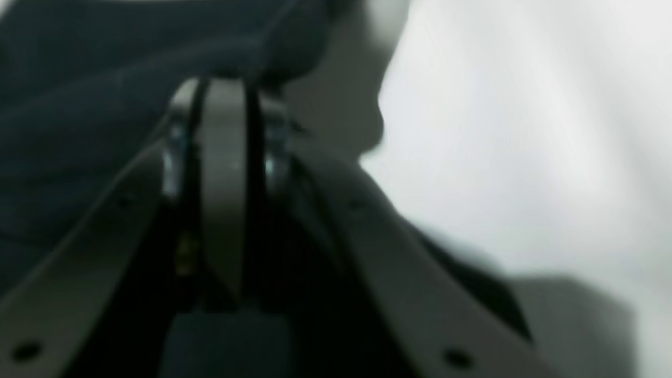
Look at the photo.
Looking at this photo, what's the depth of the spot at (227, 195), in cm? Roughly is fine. about 9 centimetres
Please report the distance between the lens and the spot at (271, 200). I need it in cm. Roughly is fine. about 9 centimetres
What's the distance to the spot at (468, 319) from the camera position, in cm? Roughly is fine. about 7 centimetres
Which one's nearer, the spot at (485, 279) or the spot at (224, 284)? the spot at (224, 284)
